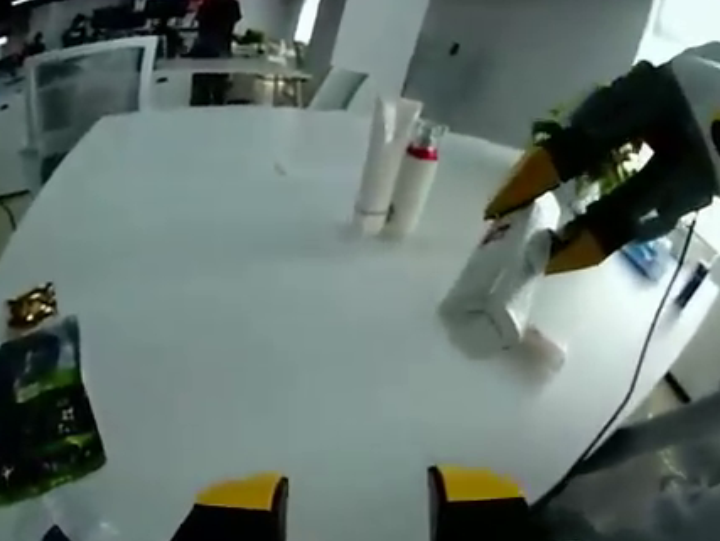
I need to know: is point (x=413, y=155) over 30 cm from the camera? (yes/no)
Yes
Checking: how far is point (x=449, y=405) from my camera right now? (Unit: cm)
About 27.8 cm
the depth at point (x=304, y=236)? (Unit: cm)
About 43.7 cm
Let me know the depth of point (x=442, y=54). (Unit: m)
About 2.997 m
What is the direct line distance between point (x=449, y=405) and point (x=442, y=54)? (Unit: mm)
About 3604 mm
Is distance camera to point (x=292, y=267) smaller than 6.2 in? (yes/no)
No
